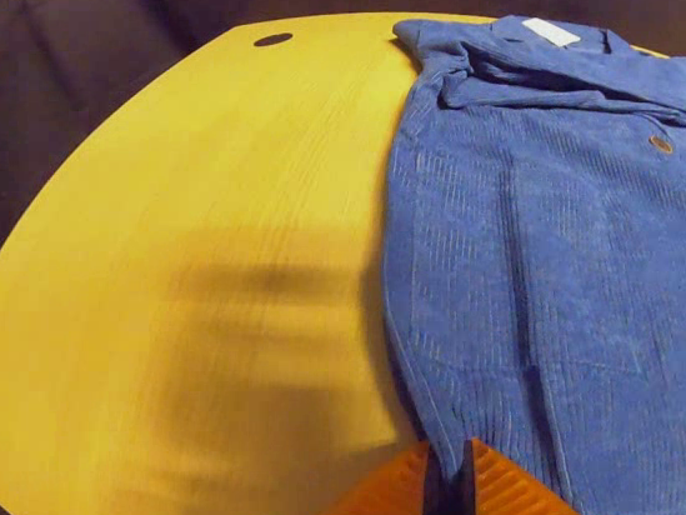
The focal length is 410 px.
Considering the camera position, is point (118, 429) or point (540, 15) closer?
point (118, 429)

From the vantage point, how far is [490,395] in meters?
0.14

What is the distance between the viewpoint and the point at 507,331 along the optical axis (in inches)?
6.08

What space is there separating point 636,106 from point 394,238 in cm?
25.1

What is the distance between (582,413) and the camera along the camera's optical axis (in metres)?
0.12

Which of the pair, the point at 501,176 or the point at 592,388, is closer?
the point at 592,388

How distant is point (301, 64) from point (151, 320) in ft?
1.09

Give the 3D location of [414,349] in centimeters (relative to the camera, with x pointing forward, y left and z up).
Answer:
(15.7, -2.8, -4.2)

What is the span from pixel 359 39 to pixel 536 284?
1.363ft

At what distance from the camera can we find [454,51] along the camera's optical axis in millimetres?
306

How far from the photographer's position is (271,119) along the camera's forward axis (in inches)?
12.39

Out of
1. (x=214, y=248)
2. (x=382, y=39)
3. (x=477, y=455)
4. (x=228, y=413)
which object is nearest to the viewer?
(x=477, y=455)

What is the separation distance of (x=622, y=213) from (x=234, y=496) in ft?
0.86

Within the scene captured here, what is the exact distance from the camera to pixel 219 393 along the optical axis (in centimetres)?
17.0

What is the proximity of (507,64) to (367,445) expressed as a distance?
333 mm

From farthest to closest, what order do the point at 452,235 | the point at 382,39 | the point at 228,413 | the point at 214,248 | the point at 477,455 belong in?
the point at 382,39, the point at 214,248, the point at 452,235, the point at 228,413, the point at 477,455

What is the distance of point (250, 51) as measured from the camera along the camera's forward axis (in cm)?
44.9

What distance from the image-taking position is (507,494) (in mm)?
86

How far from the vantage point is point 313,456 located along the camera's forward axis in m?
0.14

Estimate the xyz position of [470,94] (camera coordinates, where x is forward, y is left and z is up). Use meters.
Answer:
(0.277, -0.089, 0.148)

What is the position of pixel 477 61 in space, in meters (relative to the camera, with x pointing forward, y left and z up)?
(0.301, -0.103, 0.201)

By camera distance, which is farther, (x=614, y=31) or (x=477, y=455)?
(x=614, y=31)

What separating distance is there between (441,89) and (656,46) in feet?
1.54
